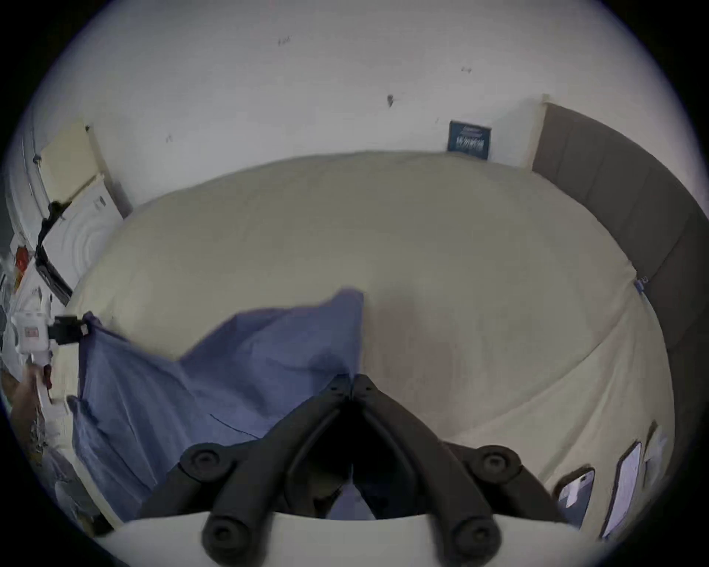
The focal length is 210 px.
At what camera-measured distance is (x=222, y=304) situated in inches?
9.79

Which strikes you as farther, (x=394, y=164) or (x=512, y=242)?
(x=394, y=164)

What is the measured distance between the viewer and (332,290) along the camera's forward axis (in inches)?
9.78

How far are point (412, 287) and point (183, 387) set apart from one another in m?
0.287

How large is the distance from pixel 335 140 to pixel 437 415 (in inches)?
33.15

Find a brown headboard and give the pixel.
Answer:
[632, 216]

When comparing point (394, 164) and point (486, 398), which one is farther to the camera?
point (394, 164)

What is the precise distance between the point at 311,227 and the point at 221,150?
0.761 m

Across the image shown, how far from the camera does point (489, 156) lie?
0.640m

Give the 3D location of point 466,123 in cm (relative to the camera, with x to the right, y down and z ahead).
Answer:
(42.2, -60.3, 56.1)

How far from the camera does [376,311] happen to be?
0.740 feet

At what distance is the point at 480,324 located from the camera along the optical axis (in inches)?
7.89

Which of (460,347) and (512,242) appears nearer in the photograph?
(460,347)

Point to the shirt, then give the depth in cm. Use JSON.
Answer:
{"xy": [229, 368], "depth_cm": 16.9}

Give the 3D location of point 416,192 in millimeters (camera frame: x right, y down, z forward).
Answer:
(127, -187, 393)

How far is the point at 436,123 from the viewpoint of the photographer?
23.04 inches

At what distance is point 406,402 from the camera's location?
0.163m

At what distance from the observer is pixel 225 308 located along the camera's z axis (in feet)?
0.798

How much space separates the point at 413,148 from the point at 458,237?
1.916 ft
